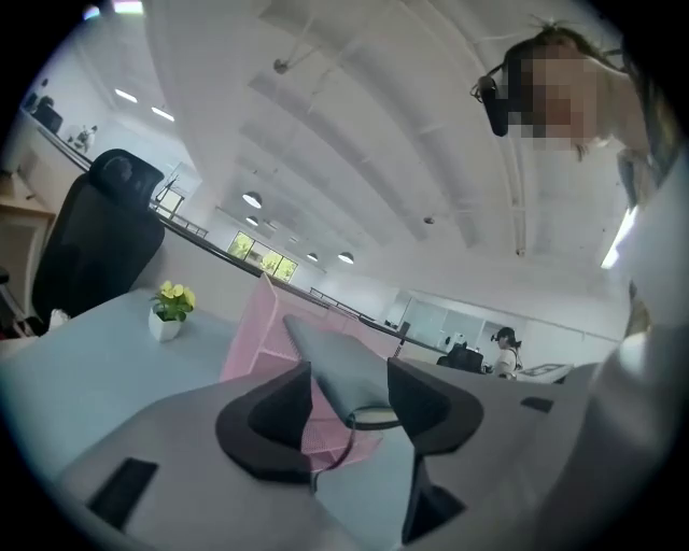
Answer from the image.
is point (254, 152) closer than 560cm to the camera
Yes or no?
Yes.

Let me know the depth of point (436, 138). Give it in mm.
1721mm.

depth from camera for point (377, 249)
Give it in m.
5.217m.

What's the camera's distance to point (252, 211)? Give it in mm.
5020mm.

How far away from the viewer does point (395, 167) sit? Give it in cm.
256.3cm.

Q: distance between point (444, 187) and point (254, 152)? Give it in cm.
413.9cm.

